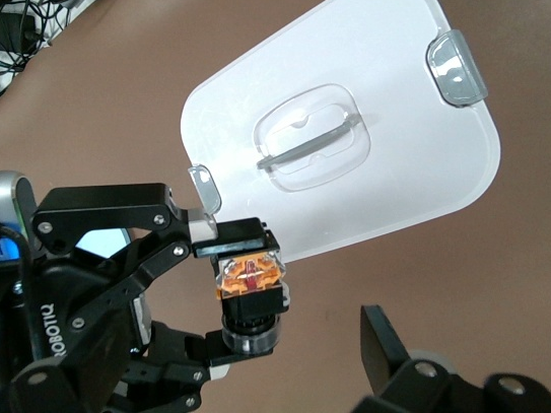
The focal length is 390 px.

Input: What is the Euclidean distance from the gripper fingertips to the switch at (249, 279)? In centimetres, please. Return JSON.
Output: {"result_cm": 10}
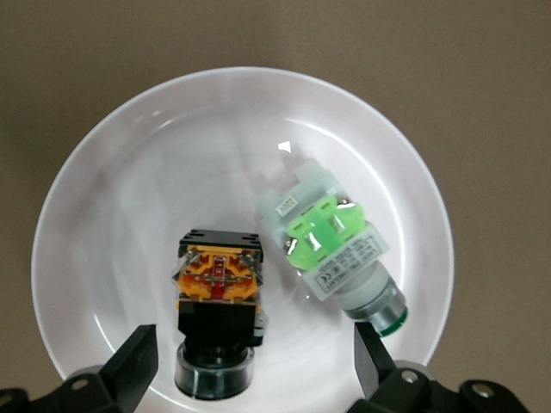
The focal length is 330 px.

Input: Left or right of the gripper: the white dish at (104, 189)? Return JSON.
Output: {"result": "left"}
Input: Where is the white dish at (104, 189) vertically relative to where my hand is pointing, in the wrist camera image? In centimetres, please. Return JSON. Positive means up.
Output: {"up_cm": 7}
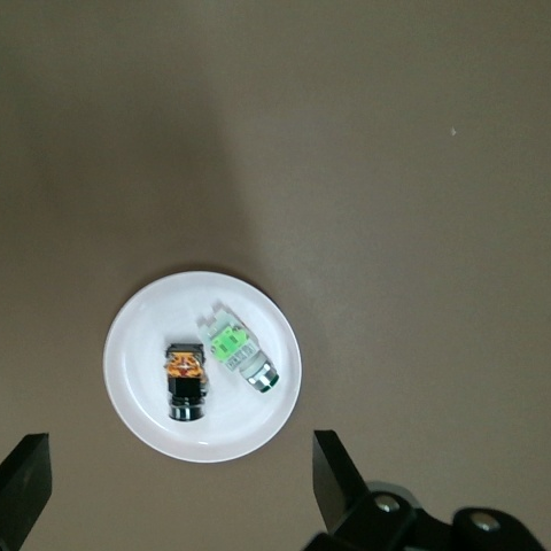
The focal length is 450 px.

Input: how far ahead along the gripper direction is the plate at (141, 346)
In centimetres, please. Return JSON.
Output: {"result_cm": 27}
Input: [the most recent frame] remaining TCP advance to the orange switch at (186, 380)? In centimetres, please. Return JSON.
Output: {"result_cm": 23}
